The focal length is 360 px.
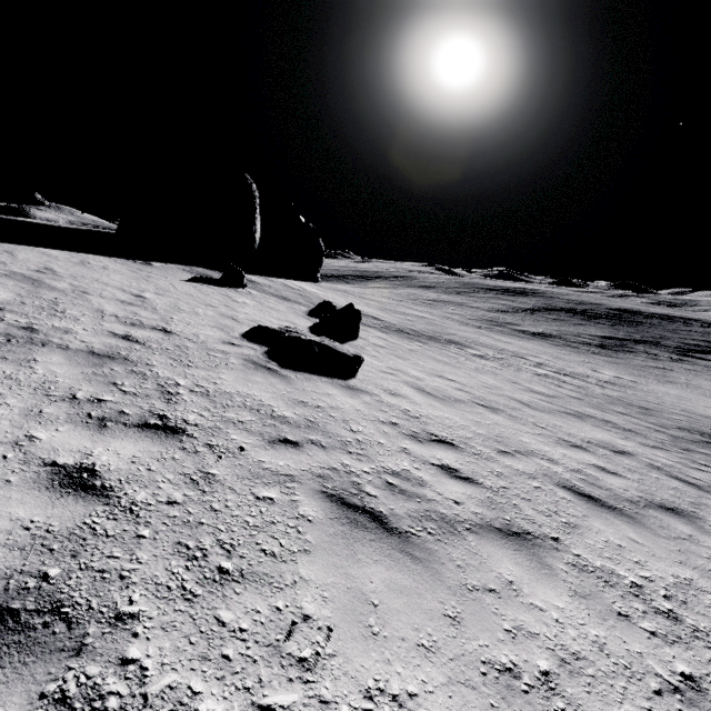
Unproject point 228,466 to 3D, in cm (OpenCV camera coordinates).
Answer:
(-127, 110, 355)

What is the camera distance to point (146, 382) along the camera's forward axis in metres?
4.79

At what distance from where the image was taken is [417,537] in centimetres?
335

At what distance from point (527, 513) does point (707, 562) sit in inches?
98.9

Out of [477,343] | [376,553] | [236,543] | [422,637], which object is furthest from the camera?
[477,343]

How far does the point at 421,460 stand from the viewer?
197 inches

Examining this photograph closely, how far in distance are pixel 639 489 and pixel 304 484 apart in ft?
21.3

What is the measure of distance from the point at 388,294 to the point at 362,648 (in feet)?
146

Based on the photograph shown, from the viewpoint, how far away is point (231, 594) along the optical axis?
2.27m

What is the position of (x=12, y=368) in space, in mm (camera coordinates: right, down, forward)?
(-4003, 149, 4152)

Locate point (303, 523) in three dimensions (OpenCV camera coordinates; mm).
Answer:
(-446, 1454, 3070)

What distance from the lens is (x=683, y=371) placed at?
85.3 ft

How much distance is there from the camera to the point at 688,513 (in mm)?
6012

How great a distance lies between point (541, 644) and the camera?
259 cm

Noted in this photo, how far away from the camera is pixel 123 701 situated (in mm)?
1635

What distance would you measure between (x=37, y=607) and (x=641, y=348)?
4155 centimetres

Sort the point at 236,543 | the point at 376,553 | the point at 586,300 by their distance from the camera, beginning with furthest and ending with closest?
the point at 586,300 → the point at 376,553 → the point at 236,543

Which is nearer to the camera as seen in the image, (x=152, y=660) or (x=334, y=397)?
(x=152, y=660)

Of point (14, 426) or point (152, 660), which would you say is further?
point (14, 426)

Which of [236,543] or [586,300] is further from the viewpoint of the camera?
[586,300]

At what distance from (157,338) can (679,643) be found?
799 cm

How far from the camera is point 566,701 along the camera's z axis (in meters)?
2.23

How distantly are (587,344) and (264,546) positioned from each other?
117 feet
